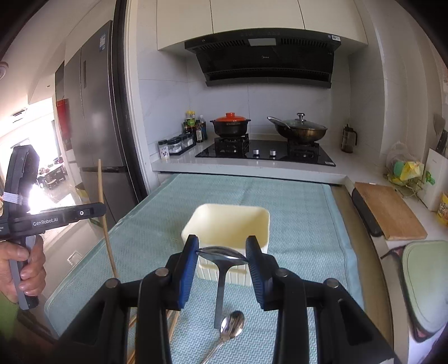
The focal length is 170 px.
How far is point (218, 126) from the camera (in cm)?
98.4
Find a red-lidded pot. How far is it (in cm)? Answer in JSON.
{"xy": [230, 125], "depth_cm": 94.3}
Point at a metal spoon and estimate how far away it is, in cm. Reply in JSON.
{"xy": [223, 256], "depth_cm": 11.6}
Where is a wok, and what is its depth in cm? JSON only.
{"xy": [298, 132], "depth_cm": 78.3}
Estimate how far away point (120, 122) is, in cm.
79.3
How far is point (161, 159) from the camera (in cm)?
98.3
